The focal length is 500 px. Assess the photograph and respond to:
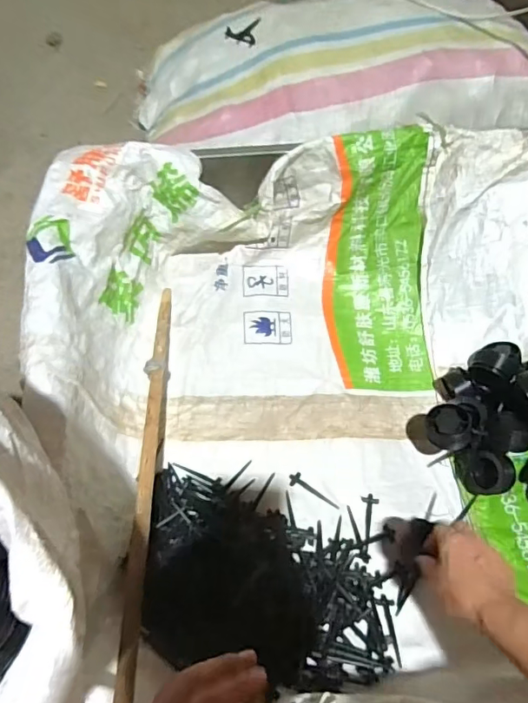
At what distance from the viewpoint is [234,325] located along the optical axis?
84.5cm

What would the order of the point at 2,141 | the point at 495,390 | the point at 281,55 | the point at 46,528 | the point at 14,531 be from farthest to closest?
the point at 2,141 > the point at 281,55 > the point at 495,390 > the point at 46,528 > the point at 14,531

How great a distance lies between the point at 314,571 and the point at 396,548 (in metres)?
0.120

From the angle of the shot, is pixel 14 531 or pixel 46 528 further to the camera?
pixel 46 528

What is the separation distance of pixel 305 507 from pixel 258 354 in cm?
25.9

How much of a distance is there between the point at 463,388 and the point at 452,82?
60.2 cm

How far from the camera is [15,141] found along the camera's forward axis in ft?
4.024

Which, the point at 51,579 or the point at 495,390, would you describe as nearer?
the point at 51,579

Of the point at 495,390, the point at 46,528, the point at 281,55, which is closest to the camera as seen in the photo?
the point at 46,528

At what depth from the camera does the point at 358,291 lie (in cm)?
88.9

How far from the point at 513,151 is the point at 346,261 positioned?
1.034 feet

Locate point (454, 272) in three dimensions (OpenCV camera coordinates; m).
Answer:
(0.316, -0.130, 0.824)

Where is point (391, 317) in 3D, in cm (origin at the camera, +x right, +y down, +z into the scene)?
(22.3, -6.0, 87.0)

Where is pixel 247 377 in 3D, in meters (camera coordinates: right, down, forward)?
(-0.027, 0.043, 0.798)

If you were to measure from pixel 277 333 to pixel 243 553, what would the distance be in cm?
36.6

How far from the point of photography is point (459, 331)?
0.827 m

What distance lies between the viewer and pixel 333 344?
83.3 centimetres

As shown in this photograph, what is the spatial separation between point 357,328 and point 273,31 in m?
0.630

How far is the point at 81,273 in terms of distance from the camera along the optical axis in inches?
28.48

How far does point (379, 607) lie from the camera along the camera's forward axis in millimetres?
605

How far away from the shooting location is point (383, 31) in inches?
37.65

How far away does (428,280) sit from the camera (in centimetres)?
83.9

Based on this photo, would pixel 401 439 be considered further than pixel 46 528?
Yes
